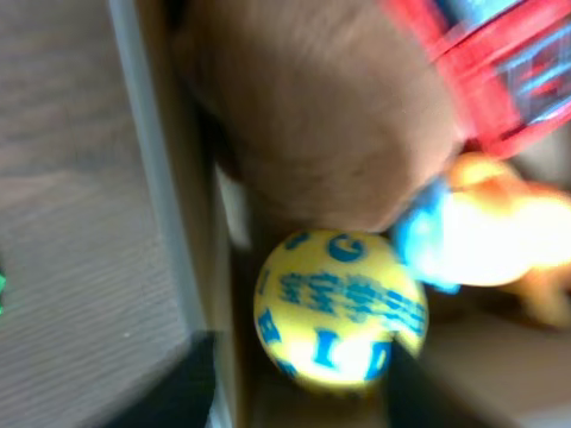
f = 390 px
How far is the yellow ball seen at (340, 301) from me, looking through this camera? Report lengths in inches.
Depth: 4.8 inches.
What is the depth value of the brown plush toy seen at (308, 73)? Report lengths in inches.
It's 4.2 inches away.
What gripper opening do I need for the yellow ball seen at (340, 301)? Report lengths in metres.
About 0.059 metres.
